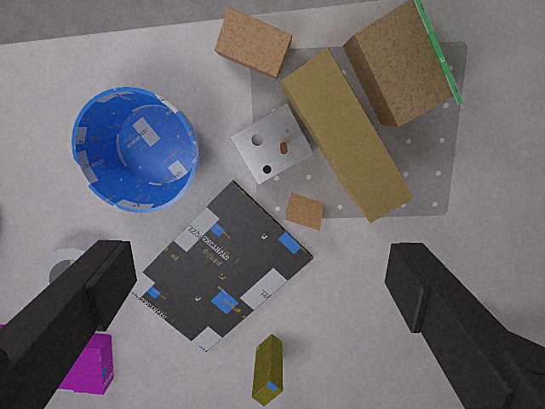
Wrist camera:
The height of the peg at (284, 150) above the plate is 58 mm.
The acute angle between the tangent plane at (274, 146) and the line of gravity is 90°.
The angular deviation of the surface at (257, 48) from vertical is 90°.
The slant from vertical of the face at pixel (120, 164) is 16°.
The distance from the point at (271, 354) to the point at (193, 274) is 168 mm.
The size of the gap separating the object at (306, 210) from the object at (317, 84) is 36 mm.
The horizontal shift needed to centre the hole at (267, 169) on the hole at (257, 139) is 40 mm.
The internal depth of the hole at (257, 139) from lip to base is 14 mm.
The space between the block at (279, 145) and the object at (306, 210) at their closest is 38 mm.
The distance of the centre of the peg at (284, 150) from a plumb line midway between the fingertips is 11 mm.
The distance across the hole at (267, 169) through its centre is 11 mm.
